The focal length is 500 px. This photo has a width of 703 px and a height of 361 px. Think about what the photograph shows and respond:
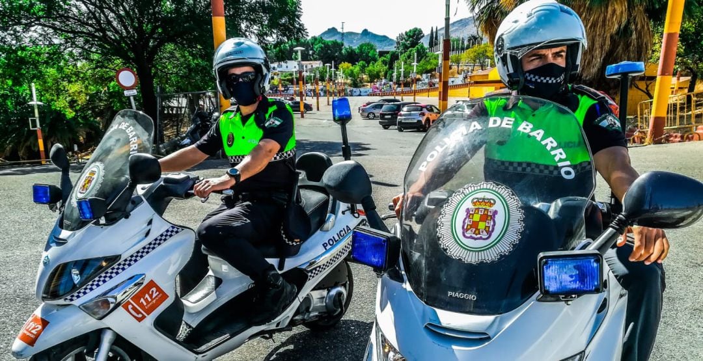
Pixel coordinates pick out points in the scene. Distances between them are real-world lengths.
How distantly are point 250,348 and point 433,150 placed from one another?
2.30 m

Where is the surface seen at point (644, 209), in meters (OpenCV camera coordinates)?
(0.77, 0.08, 1.31)

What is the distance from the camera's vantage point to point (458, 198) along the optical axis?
5.22 feet

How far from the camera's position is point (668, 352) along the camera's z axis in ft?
10.2

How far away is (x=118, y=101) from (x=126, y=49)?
19.6 ft

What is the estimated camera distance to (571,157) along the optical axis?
5.19 feet

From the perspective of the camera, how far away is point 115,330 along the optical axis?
2346mm

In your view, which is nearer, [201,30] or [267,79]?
[267,79]

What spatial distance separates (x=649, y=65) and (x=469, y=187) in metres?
27.4

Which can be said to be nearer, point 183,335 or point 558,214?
point 558,214

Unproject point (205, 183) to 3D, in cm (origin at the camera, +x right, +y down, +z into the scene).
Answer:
(-73, 1, 247)

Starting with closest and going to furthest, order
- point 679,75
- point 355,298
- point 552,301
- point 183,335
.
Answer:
1. point 552,301
2. point 183,335
3. point 355,298
4. point 679,75

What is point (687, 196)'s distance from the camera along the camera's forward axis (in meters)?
1.30

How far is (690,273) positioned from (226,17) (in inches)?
592

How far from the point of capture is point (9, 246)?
218 inches

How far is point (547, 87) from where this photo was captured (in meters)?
2.37

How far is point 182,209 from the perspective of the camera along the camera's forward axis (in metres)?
7.20

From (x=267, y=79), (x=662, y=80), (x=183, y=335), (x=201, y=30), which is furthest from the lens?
(x=201, y=30)

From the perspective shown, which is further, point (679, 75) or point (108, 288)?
point (679, 75)

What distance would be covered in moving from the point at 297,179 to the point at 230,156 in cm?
47

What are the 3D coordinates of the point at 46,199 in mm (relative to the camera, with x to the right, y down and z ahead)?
(-1604, 99, 2613)

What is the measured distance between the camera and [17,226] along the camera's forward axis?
20.9 feet

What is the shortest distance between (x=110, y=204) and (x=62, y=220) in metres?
0.27
